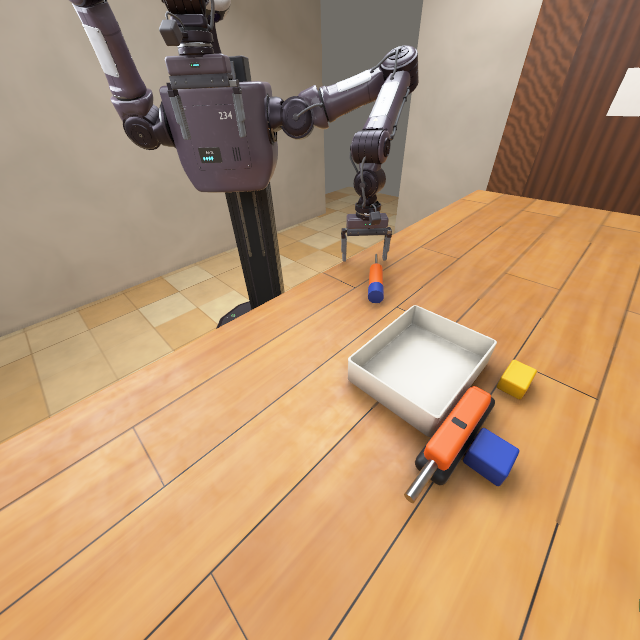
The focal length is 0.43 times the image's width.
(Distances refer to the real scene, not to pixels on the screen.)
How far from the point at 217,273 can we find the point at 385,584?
236.9 cm

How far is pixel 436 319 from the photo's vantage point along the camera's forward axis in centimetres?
59.4

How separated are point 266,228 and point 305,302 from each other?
1.966 ft

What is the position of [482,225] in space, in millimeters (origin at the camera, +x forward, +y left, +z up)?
(1081, -603, 351)

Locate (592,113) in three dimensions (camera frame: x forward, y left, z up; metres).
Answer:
(1.250, -1.169, 0.886)

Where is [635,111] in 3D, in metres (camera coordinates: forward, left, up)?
(1.167, -1.264, 0.835)

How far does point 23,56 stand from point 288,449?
233.4cm

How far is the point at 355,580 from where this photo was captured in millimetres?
319

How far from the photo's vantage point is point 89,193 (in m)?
1.865

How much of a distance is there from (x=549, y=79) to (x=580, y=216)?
69.5cm

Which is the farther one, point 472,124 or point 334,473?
point 472,124

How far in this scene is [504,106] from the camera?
1.873 meters

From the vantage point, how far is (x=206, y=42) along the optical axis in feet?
1.732

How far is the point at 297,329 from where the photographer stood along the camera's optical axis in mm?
655

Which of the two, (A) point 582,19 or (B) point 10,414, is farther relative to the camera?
(B) point 10,414

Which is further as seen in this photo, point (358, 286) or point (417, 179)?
point (417, 179)

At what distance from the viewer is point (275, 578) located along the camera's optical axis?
0.323 m

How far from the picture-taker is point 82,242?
194.4cm

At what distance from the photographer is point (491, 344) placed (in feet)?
1.746

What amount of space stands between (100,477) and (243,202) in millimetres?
986

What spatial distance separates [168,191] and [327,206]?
1.957 metres

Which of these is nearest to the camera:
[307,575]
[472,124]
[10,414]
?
[307,575]

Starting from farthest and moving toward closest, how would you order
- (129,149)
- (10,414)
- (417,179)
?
(417,179)
(129,149)
(10,414)
